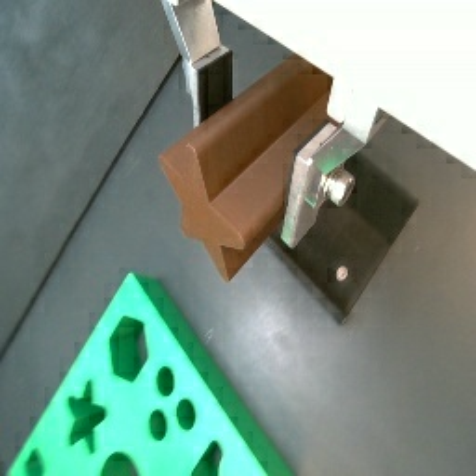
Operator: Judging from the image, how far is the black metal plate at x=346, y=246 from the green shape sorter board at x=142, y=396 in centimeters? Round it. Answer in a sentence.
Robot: It comes to 23cm.
